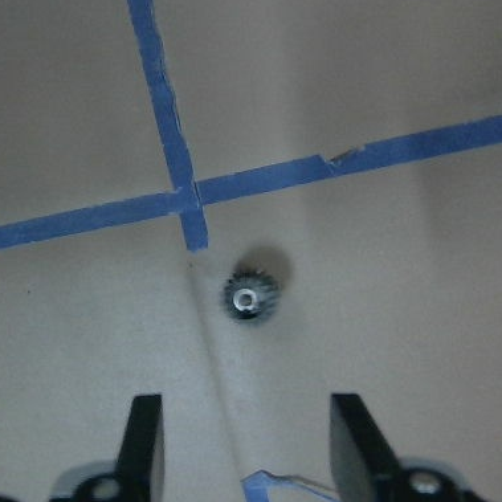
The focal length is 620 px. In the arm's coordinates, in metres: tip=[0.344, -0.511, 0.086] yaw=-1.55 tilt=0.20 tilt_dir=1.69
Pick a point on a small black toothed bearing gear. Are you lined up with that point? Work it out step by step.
Small black toothed bearing gear: at (252, 290)
Going straight down, the gripper lands at: (273, 320)
Error right in the picture ~ -0.009 m
Error up in the picture ~ 0.012 m
Picture right, in the arm's axes = (cos(yaw), sin(yaw)) = (cos(-1.55), sin(-1.55)) = (0.021, -1.000)
Picture up, in the arm's axes = (-sin(yaw), cos(yaw)) = (1.000, 0.021)
Move = error right * picture right + error up * picture up = -0.009 * (0.021, -1.000) + 0.012 * (1.000, 0.021) = (0.012, 0.009) m
Goal = tip + move = (0.344, -0.511) + (0.012, 0.009) = (0.356, -0.502) m
Distance to move = sqrt(0.012**2 + 0.009**2) = 0.015 m
Lined up (within 0.02 m)? 0.015 < 0.02, so yes
